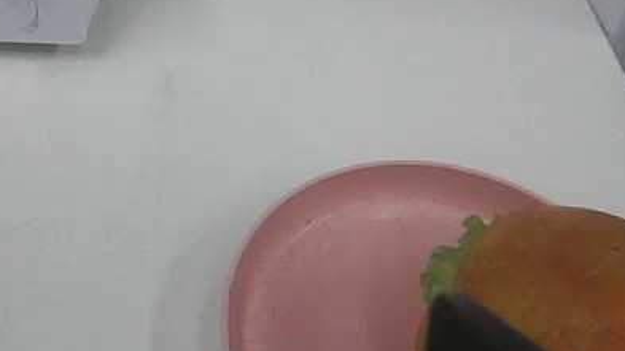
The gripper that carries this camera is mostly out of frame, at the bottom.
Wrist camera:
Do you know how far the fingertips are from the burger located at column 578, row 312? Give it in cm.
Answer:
18.9 cm
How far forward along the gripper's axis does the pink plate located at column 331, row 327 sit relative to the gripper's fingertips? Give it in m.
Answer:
0.220 m
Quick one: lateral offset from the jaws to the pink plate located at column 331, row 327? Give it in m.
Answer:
Right 0.065 m
